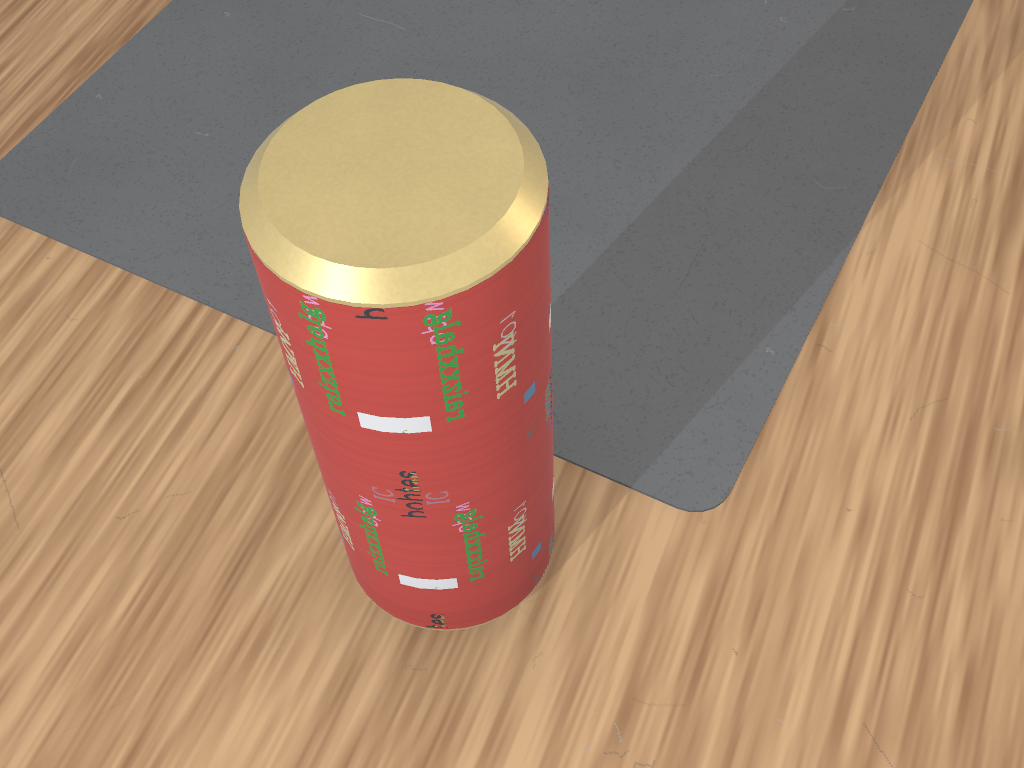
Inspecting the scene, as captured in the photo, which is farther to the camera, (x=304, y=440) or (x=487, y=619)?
(x=304, y=440)

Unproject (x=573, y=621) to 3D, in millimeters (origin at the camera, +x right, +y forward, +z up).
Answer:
(15, 297, -59)

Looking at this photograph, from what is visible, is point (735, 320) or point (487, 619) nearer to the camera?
point (487, 619)

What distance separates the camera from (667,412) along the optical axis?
1.086 ft

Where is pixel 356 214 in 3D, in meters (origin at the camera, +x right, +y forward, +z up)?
(-0.025, 0.196, 0.028)

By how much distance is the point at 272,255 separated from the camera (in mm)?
195

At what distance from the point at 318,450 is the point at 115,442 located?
4.38 inches

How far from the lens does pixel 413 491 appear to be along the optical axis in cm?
23.8

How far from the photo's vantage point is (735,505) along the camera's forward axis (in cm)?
31.4

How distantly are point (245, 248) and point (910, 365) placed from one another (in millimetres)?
202

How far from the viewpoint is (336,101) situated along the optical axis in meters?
0.21

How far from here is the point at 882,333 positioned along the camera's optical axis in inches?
13.59

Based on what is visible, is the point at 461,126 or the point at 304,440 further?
the point at 304,440

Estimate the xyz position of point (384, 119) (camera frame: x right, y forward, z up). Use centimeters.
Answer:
(-2.2, 20.9, 4.6)

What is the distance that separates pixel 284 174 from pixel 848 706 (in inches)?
7.11

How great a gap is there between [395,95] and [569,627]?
0.14 m

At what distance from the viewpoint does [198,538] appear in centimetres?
31.5

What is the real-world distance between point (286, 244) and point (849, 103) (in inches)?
10.41

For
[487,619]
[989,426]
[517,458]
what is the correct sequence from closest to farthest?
[517,458] < [487,619] < [989,426]

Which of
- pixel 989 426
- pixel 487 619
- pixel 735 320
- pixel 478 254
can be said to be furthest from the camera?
pixel 735 320

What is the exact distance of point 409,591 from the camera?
0.28 meters

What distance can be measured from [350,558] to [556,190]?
14.9 cm

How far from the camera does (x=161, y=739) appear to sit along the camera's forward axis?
0.28 meters
